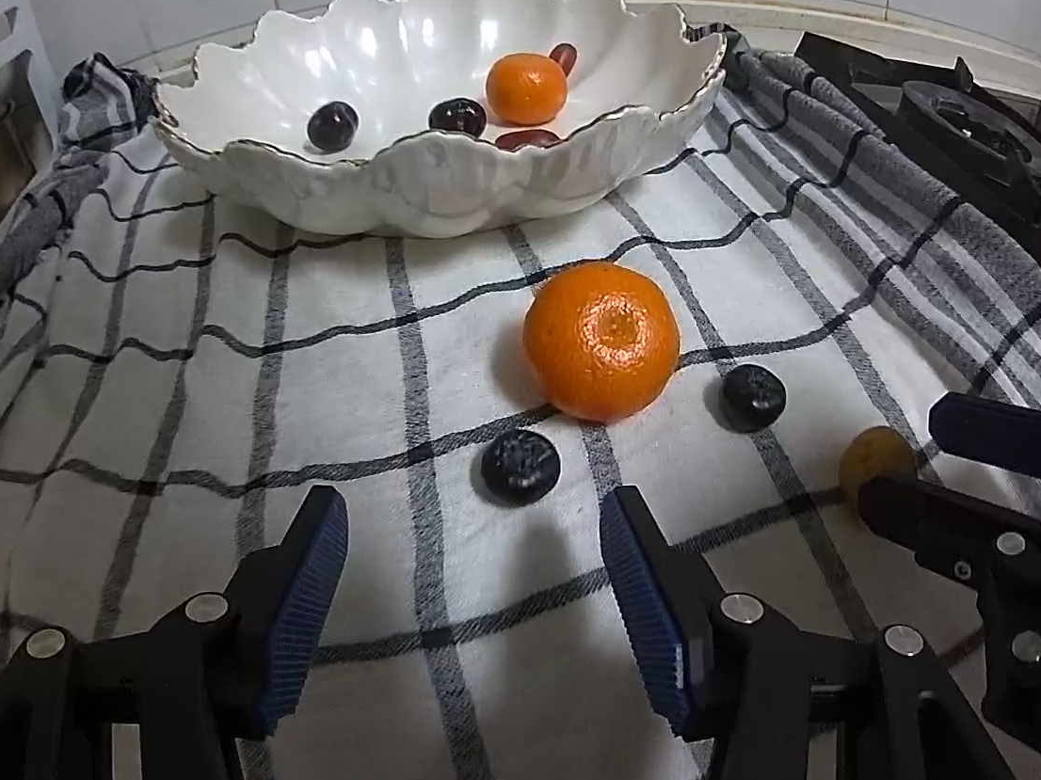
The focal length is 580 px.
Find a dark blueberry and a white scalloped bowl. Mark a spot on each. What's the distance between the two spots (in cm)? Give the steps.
Dark blueberry: at (518, 468), depth ≈ 15.0 cm
White scalloped bowl: at (644, 86), depth ≈ 28.7 cm
Difference across the image ≈ 19.6 cm
Depth difference = 28.7 − 15.0 = 13.7 cm
Total distance = √(difference across the image² + depth difference²) = √(19.6² + 13.7²) = 23.9 cm
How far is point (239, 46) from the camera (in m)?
0.37
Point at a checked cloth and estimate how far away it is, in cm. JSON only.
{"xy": [126, 408], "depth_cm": 18.6}
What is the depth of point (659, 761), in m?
0.10
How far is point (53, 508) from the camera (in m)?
0.16
